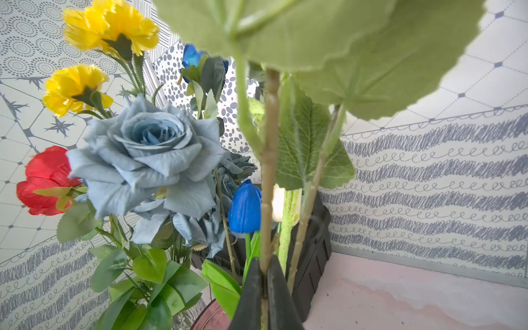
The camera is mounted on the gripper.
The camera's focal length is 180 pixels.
Operator: If you covered the left half of this photo with your hand, would most of the green leaf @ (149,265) still be visible?
[A] no [B] yes
Robot: A
Operator: Hit the green leaf sideways toward the nearest side edge of the frame. Which way is that, right or left?
[A] left [B] right
Robot: A
Operator: If y counts upward from the bottom of the image, does max(y of the pink vase, y of the green leaf) equal the y of the pink vase?
[A] no [B] yes
Robot: A
